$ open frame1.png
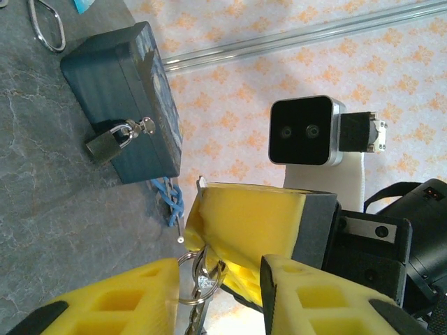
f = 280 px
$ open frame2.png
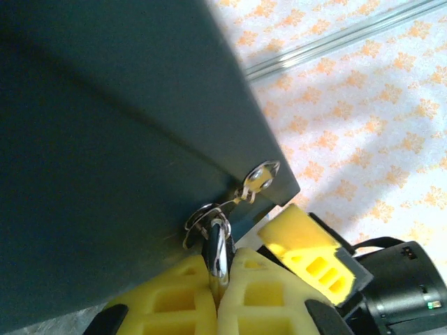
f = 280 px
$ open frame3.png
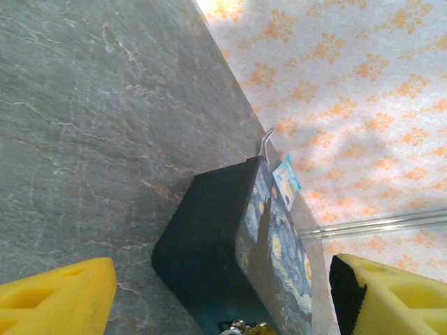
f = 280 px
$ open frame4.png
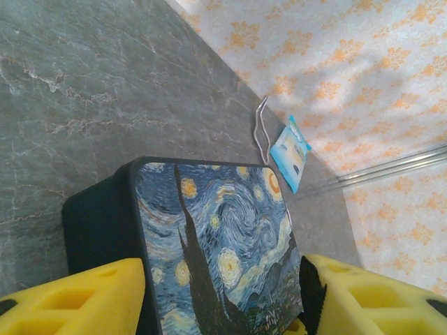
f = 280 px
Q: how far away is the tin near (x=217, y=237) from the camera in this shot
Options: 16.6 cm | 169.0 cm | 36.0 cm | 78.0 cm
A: 16.6 cm
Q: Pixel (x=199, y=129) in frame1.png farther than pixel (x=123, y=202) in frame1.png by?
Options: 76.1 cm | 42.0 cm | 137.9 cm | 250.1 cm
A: 42.0 cm
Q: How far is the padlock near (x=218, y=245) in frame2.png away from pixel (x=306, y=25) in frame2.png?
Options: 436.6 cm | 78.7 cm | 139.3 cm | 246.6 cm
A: 78.7 cm
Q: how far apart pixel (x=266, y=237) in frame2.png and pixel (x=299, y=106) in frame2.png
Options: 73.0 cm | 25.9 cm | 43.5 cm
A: 73.0 cm
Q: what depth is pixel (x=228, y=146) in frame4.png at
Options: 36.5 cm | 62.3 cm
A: 36.5 cm
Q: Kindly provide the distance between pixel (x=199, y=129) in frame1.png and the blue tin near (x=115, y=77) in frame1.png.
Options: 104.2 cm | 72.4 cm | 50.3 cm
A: 50.3 cm
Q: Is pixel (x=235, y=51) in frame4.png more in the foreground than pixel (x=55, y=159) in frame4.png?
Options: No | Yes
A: No
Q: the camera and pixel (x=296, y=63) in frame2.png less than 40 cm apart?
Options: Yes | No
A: No
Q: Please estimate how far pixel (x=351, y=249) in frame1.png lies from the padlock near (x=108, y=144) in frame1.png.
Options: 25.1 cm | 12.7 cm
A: 25.1 cm
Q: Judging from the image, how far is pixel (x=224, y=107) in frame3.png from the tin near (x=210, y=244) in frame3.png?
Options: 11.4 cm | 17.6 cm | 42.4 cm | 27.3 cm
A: 27.3 cm
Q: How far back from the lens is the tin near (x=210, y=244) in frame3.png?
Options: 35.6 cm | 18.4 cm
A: 18.4 cm
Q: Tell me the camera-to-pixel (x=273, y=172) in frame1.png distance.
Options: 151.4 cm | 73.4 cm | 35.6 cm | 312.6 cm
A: 73.4 cm
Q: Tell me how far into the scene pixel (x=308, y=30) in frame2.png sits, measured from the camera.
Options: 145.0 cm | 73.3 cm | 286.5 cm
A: 73.3 cm
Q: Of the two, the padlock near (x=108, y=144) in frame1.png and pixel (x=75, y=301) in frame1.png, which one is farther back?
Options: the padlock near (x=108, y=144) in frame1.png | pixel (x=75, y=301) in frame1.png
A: the padlock near (x=108, y=144) in frame1.png
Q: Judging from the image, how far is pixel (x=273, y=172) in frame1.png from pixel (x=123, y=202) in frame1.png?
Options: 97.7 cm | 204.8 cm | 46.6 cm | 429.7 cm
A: 46.6 cm
